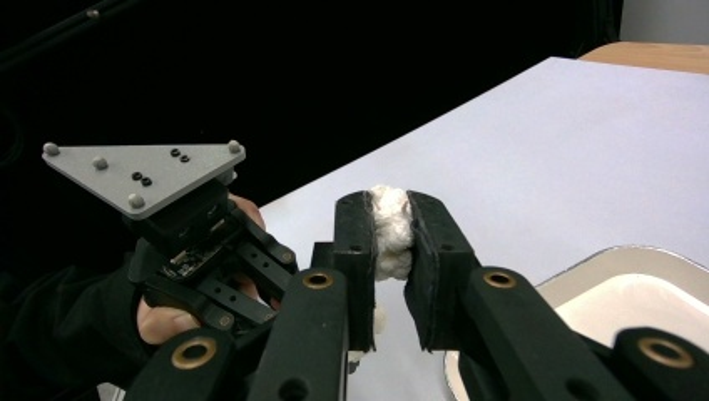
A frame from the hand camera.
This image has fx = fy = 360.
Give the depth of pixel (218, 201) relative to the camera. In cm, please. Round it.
17 cm
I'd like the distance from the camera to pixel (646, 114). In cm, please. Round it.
34 cm
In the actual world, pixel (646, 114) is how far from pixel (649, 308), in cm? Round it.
23 cm
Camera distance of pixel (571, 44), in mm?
954 mm
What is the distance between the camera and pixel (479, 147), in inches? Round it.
16 in
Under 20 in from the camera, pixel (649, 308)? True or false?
true
